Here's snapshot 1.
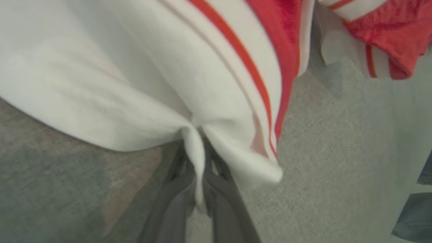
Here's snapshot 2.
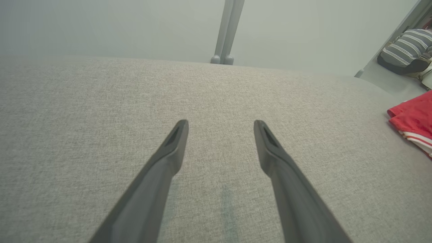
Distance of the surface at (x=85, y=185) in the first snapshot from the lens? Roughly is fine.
9 cm.
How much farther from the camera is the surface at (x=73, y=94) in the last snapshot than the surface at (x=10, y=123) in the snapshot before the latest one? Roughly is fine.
11 cm.
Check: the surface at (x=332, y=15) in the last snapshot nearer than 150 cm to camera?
Yes.
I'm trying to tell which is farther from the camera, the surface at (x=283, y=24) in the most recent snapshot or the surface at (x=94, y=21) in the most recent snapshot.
The surface at (x=283, y=24) in the most recent snapshot.
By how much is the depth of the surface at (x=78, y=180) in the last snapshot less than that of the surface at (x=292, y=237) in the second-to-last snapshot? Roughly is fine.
3 cm.
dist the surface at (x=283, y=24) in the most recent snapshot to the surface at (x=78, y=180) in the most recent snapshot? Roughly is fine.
76 cm.
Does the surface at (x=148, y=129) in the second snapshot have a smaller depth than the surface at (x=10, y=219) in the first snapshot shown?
No.
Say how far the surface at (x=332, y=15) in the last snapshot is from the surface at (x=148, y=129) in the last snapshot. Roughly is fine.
86 cm.
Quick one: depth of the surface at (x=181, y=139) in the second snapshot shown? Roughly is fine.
9 cm.
